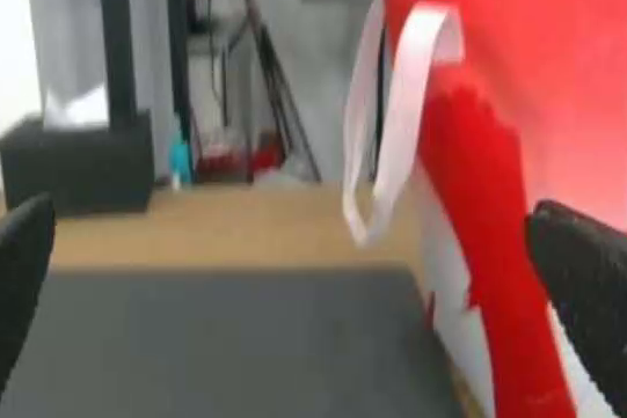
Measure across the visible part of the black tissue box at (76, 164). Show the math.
Physical size ~ 21.1 cm
Edge pixels: (2, 167), (154, 162)
Apparent size = sqrt((154 - 2)**2 + (167 - 162)**2) = 152 px
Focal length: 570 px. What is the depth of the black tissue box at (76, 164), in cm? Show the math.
Depth = focal length * physical size / apparent size = 570 * 21.1 / 152 = 79.1 cm
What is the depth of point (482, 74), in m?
0.304
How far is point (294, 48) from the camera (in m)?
2.980
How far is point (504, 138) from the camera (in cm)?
30.2
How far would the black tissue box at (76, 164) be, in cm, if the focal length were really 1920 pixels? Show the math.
Depth = focal length * physical size / apparent size = 1920 * 21.1 / 152 = 266.5 cm
